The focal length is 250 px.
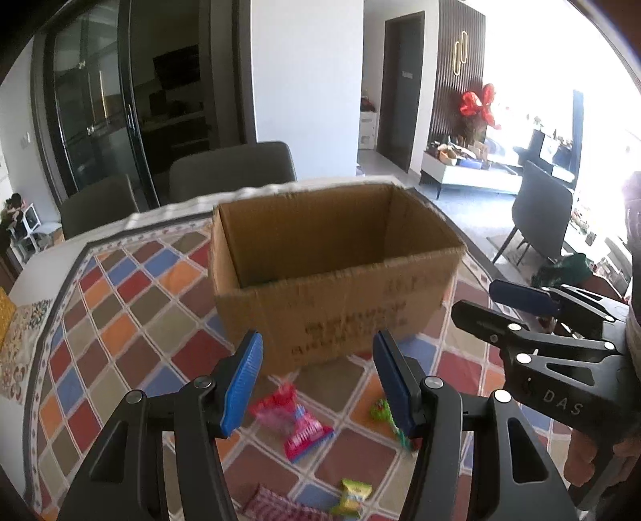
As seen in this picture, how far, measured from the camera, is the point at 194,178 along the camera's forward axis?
59.3 cm

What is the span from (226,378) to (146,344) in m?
0.30

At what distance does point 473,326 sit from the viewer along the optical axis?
0.12 meters

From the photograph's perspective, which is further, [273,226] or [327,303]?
[273,226]

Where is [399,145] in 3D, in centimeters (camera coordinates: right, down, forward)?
(107.1, -167.5, 280.4)

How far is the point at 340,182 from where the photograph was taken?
0.65m

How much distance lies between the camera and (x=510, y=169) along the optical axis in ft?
7.20

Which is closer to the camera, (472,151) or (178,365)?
(178,365)

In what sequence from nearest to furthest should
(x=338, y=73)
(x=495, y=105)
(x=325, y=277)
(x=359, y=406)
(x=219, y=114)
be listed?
(x=325, y=277) → (x=359, y=406) → (x=338, y=73) → (x=219, y=114) → (x=495, y=105)

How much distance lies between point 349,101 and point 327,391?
1413 mm

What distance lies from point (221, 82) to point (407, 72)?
237.6 cm

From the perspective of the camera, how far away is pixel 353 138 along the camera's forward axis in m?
1.30

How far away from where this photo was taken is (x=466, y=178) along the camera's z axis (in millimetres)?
2023

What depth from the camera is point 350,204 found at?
302 millimetres

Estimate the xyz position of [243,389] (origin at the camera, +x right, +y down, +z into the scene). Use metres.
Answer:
(-0.028, 0.045, 0.084)

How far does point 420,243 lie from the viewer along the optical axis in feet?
0.91

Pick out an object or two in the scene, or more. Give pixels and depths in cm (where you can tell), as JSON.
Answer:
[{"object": "yellow-green packet", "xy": [354, 497]}, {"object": "striped pink packet", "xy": [276, 509]}, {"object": "open cardboard box", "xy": [332, 305], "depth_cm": 19.4}, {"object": "pink-red packet", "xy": [297, 424], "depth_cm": 20.6}, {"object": "green sweet", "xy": [384, 413]}]

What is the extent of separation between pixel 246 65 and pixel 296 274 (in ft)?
3.92
